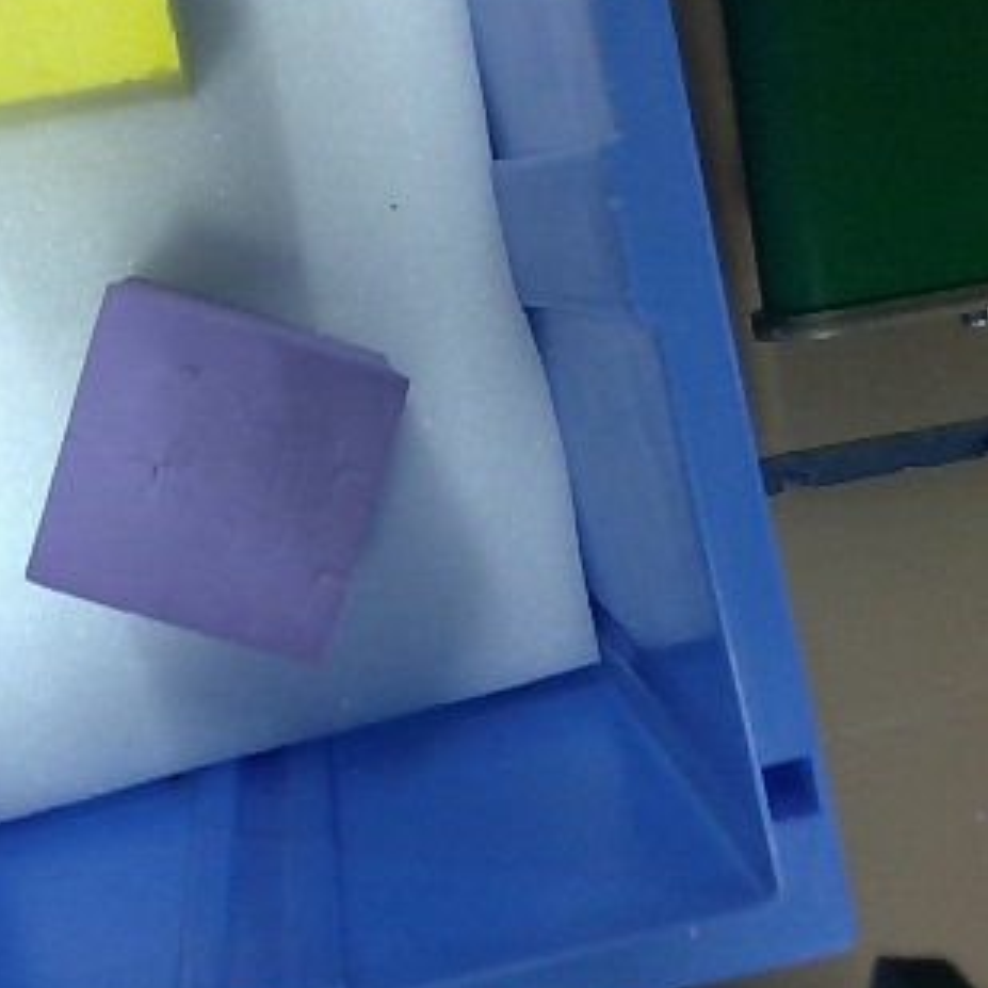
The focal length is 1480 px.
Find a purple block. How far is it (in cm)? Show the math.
Location: (222, 468)
Edge pixels: (69, 427), (373, 515)
Apparent span = √((373 − 69)² + (515 − 427)²) = 316 px
Real span ≈ 6.0 cm
Distance = focal length × real span ÷ apparent span = 1480 × 6.0 ÷ 316 = 28.1 cm
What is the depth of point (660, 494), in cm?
26.1
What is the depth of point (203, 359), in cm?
27.7
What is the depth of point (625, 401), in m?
0.267
